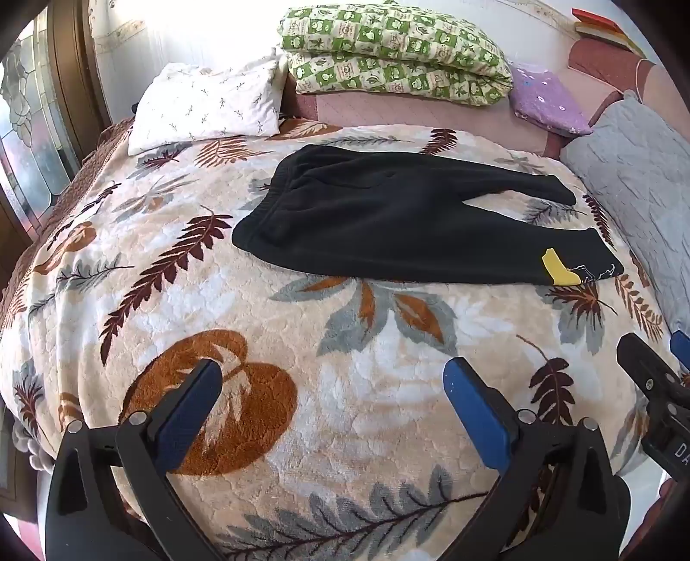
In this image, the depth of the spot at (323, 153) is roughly 36 centimeters.
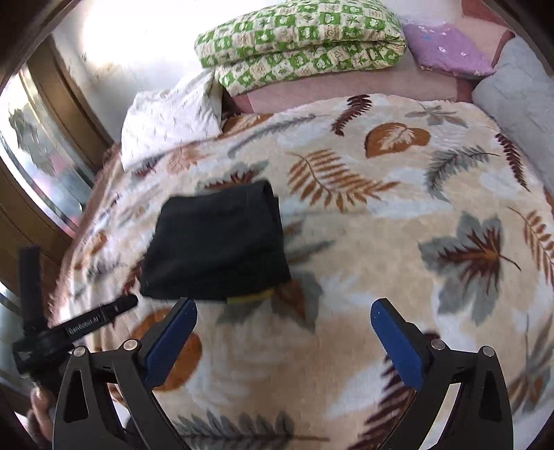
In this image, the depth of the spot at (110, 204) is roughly 52 centimeters.
